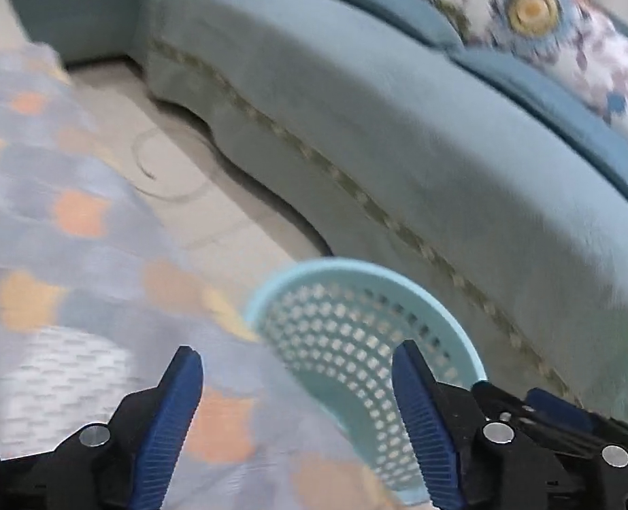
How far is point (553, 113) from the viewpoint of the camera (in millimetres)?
831

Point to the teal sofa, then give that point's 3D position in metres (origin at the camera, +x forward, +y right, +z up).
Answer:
(435, 126), at (0.681, 0.212, 0.222)

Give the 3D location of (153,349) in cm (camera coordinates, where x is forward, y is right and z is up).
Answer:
(24.1, -9.8, -5.9)

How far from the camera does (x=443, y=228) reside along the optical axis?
729 mm

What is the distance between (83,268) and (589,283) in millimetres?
694

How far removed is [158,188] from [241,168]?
0.686ft

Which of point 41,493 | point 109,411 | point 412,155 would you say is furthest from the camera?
point 412,155

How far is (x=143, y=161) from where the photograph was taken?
968 mm

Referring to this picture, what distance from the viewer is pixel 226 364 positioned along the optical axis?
0.25 metres

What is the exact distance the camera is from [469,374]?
0.43 meters

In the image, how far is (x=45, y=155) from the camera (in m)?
0.32

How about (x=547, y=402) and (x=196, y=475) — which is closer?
(x=196, y=475)

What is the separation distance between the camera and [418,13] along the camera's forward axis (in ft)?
3.23

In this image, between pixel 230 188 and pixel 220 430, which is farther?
pixel 230 188

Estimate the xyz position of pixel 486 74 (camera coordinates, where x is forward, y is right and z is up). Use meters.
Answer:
(0.900, 0.428, 0.441)

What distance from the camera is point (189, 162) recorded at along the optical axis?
102.8cm

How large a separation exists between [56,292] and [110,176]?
0.423 feet

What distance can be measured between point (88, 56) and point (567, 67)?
57.75 inches
